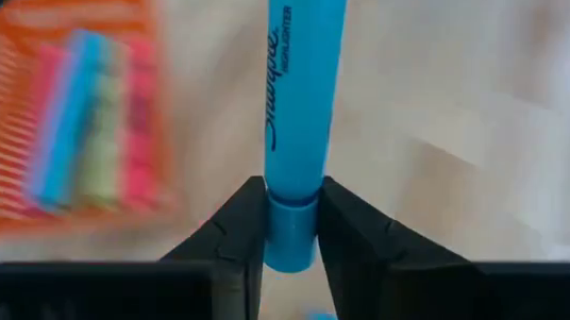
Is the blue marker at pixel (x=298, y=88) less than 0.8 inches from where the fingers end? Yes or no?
No
